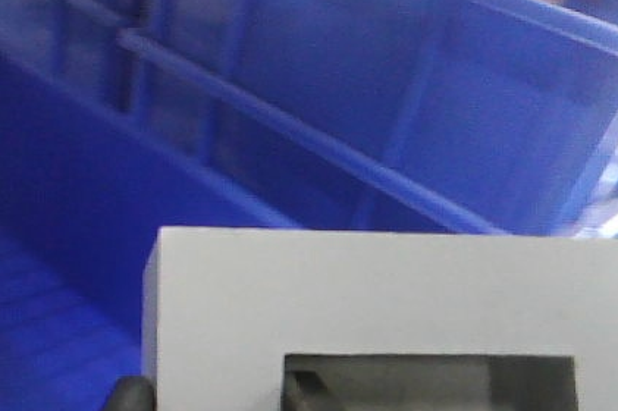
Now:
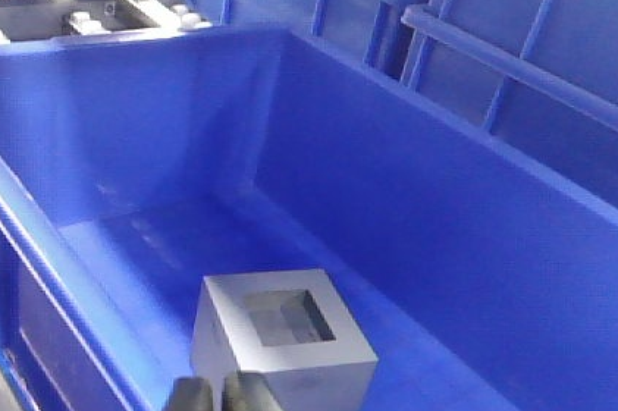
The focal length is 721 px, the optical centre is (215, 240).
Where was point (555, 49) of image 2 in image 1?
[251, 69]
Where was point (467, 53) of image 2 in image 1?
[181, 74]
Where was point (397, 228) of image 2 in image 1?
[99, 239]
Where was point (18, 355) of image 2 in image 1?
out of view
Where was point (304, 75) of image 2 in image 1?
[8, 89]
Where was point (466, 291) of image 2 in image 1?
hidden
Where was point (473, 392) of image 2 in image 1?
hidden
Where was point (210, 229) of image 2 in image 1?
out of view
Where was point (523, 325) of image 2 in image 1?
hidden
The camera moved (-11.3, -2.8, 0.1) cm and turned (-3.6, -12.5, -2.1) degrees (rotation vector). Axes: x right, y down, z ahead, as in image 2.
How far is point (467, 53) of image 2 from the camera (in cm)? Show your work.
Same point in image 1: (181, 74)
Lens distortion: small
With the camera's turn undone = (181, 74) rotated by (3.6, 12.5, 2.1) degrees = (348, 24)
Disparity in x = 348 - 467 = -119 px
Pixels from centre = 348 - 215 = 133 px
Depth = (focal length * move right - pixels from centre * move ahead) / disparity = (721 * (-11.3) - 133 * 0.1) / (-119) = (-8147.3 - 13.3) / (-119) = -8160.6 / (-119) = 68.6 cm
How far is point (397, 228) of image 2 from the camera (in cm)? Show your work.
Same point in image 1: (99, 239)
Lens distortion: small
With the camera's turn undone = (99, 239) rotated by (3.6, 12.5, 2.1) degrees = (258, 192)
Disparity in x = 258 - 397 = -139 px
Pixels from centre = 258 - 215 = 43 px
Depth = (focal length * move right - pixels from centre * move ahead) / disparity = (721 * (-11.3) - 43 * 0.1) / (-139) = (-8147.3 - 4.3) / (-139) = -8151.6 / (-139) = 58.6 cm
